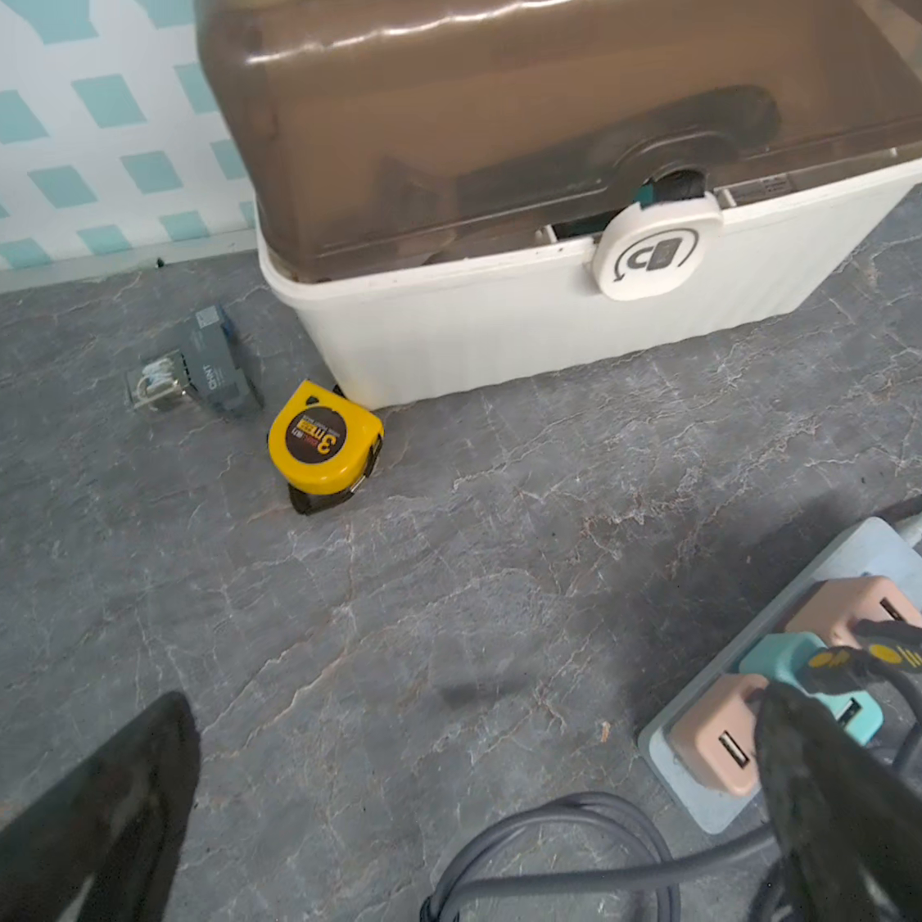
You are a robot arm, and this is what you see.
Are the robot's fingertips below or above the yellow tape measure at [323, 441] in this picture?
Below.
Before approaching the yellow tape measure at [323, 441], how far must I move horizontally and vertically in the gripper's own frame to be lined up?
3.3 inches left, then 2.6 inches down.
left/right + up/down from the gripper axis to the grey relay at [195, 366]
6.7 inches left, then 1.6 inches down.
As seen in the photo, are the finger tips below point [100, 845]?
No.
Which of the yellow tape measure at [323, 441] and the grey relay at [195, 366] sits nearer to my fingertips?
The yellow tape measure.
